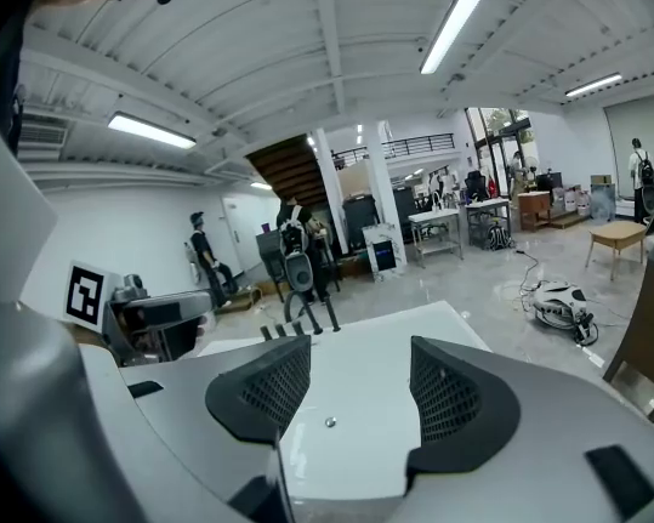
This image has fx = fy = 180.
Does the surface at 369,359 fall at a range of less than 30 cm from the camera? No.
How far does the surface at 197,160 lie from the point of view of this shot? 291 cm.
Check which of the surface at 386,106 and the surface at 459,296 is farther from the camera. That would be the surface at 386,106.
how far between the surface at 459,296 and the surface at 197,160 Looks like 469 cm.
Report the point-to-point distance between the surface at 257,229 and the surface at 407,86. Around 526 cm.
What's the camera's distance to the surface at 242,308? It's roughly 311 cm from the lens.
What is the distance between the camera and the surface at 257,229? Estimated at 564 cm.
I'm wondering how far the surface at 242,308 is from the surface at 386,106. About 422 cm apart.
